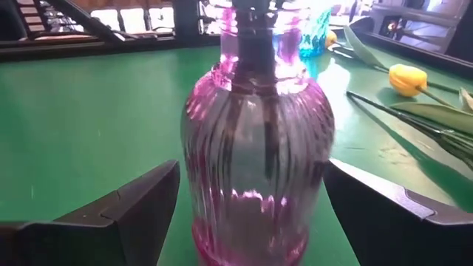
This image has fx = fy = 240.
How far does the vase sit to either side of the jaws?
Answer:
Left 0.4 cm
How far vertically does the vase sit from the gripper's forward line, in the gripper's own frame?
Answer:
Up 2.1 cm
